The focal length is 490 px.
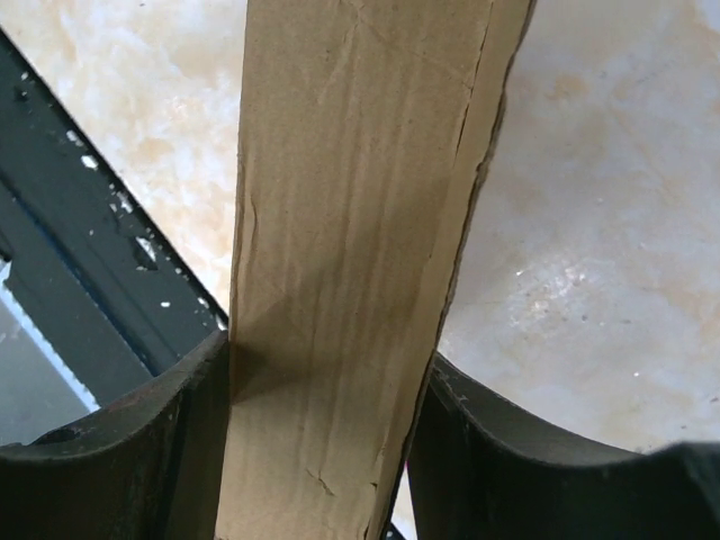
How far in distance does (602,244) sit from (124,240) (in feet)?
0.853

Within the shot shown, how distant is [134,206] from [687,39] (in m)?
0.282

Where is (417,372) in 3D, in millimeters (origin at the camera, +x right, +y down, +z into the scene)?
(14, 25, 118)

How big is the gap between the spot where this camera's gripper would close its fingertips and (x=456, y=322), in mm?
122

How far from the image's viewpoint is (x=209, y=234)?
0.274 metres

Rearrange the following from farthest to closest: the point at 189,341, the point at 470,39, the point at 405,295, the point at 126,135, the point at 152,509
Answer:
the point at 189,341, the point at 126,135, the point at 405,295, the point at 470,39, the point at 152,509

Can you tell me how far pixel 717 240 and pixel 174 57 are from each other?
274mm

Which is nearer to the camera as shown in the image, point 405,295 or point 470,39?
point 470,39

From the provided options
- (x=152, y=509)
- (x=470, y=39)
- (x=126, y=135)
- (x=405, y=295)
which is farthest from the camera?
(x=126, y=135)

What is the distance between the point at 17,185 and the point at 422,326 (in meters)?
0.294

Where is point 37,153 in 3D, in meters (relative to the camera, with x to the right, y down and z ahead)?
(-0.197, -0.071, 0.284)

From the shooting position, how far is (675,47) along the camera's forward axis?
0.204m

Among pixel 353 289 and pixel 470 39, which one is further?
pixel 353 289

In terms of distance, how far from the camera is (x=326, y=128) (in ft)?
0.355

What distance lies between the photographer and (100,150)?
0.908 ft

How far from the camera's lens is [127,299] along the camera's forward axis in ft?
0.966

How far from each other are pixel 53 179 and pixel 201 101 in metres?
0.113

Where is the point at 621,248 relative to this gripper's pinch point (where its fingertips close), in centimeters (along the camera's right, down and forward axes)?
(13.1, -3.1, 7.9)

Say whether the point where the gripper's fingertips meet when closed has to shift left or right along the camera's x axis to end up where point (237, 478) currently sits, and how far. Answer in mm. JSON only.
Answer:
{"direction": "left", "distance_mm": 25}

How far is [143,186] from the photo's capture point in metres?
0.276

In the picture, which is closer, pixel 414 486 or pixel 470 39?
pixel 470 39

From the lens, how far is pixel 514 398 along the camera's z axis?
0.839 ft

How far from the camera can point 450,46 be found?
0.099m

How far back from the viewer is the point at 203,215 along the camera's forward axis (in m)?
0.272

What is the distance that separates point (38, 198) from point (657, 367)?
35.7 cm

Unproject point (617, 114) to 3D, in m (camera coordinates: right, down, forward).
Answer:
(0.110, -0.067, 0.215)

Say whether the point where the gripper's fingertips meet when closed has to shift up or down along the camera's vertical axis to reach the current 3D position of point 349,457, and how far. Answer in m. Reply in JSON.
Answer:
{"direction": "down", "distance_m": 0.032}
